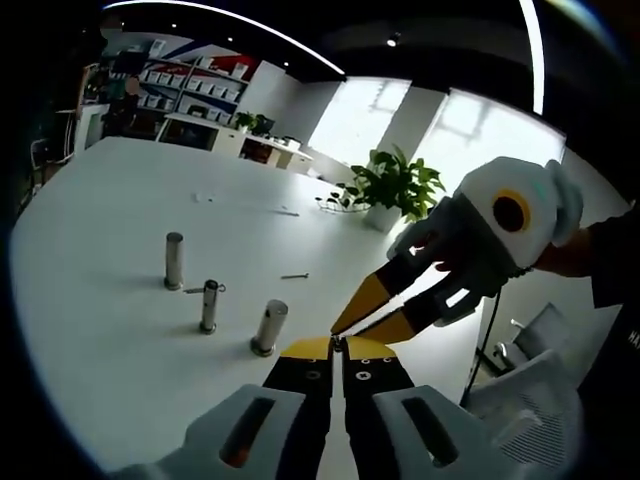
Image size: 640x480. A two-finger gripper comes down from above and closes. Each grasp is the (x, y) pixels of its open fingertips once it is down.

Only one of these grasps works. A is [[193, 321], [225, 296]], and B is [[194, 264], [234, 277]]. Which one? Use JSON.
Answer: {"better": "A", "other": "misses"}

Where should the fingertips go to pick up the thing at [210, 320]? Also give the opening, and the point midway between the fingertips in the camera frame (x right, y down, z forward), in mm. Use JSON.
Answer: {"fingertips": [[191, 304], [226, 311]], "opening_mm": 35, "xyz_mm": [-114, 59, 165]}

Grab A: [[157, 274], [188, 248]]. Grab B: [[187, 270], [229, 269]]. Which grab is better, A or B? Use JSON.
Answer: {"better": "A", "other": "finger_hits_object"}

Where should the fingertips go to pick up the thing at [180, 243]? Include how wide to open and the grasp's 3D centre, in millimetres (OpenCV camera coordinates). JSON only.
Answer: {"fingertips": [[156, 259], [191, 261]], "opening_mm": 43, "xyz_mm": [-173, 19, 183]}

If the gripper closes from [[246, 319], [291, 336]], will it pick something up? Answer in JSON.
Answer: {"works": true}

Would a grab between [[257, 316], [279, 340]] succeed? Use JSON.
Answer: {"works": true}

